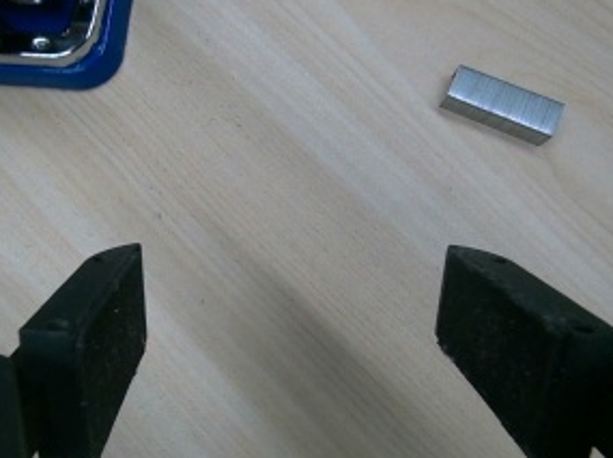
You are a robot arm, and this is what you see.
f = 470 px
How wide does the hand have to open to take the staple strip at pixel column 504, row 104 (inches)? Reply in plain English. The width across the staple strip at pixel column 504, row 104 works out to 0.6 inches.
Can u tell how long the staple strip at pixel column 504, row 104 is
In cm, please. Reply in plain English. The actual length of the staple strip at pixel column 504, row 104 is close to 3.6 centimetres.
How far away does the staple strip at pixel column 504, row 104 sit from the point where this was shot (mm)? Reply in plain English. The distance between the lens and the staple strip at pixel column 504, row 104 is 152 millimetres.
